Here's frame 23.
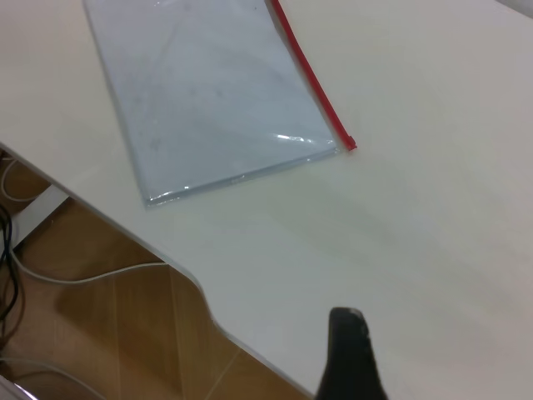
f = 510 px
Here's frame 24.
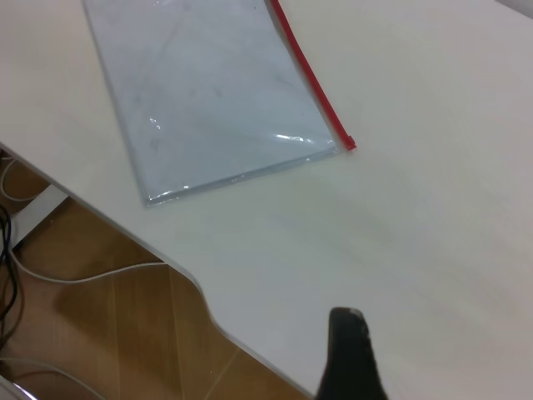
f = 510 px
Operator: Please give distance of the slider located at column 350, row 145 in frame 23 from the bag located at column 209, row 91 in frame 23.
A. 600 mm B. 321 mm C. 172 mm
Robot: C
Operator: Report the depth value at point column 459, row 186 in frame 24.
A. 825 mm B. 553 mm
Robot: B
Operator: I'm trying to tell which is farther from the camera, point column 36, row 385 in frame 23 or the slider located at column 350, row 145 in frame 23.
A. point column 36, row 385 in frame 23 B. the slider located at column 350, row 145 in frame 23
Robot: A
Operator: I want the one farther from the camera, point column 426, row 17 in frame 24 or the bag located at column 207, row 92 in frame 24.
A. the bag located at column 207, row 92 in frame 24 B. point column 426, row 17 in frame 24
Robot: B
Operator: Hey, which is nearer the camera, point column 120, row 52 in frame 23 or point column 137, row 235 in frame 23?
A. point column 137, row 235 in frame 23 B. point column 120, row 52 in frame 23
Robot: A
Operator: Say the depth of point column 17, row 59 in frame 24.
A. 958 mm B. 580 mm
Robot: B
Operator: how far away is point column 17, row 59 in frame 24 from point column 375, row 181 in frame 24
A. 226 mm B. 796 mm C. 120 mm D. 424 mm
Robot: D
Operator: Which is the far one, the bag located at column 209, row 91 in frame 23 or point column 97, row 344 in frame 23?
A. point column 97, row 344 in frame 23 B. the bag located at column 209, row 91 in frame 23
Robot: A
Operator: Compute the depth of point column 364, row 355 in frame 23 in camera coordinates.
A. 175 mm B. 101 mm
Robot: B
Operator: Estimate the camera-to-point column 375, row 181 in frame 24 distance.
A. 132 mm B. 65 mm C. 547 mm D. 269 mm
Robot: C
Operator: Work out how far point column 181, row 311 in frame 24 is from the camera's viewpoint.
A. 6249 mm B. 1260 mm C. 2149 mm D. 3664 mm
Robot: B
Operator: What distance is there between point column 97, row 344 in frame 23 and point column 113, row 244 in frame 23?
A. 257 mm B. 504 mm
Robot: A
